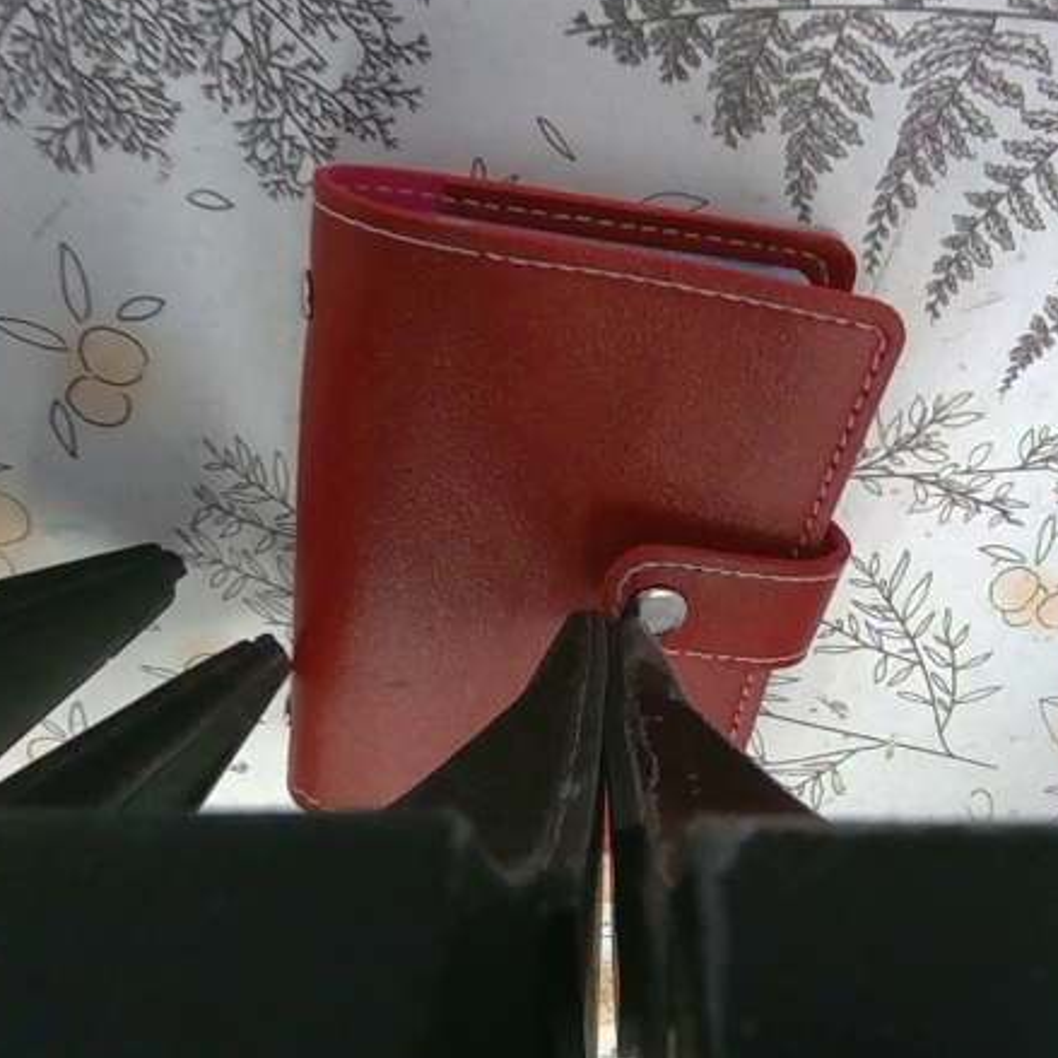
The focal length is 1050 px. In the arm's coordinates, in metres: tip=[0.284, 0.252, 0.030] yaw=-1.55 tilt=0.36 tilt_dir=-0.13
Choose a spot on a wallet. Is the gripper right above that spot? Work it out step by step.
Wallet: pixel (594, 379)
Where the gripper would land: (601, 547)
Offset right in the image: about -0.001 m
Offset up in the image: about 0.037 m
Image right, in the arm's axes = (cos(yaw), sin(yaw)) = (cos(-1.55), sin(-1.55)) = (0.021, -1.000)
Image up, in the arm's axes = (-sin(yaw), cos(yaw)) = (1.000, 0.021)
Move = offset right * image right + offset up * image up = -0.001 * (0.021, -1.000) + 0.037 * (1.000, 0.021) = (0.037, 0.002) m
Target = tip + move = (0.284, 0.252) + (0.037, 0.002) = (0.321, 0.254) m
Distance to move = sqrt(0.037^2 + 0.002^2) = 0.037 m
Lined up (within 0.02 m)? 0.037 >= 0.02, so no
